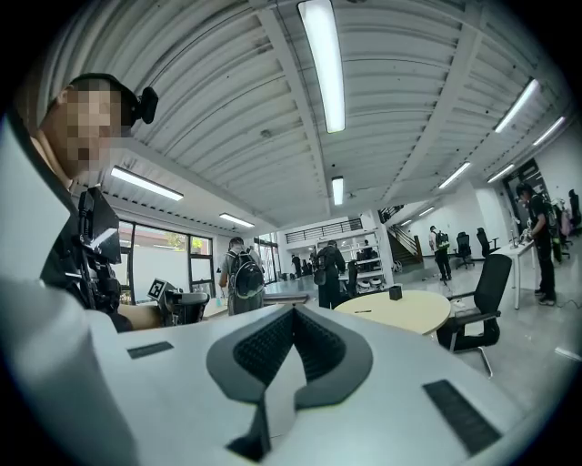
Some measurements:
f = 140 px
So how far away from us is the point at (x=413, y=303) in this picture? approximately 85 cm
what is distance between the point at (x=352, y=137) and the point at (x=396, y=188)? approximately 235 cm
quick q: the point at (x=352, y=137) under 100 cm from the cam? nope
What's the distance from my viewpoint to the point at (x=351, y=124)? approximately 146 cm
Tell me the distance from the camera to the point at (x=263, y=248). approximately 622 cm
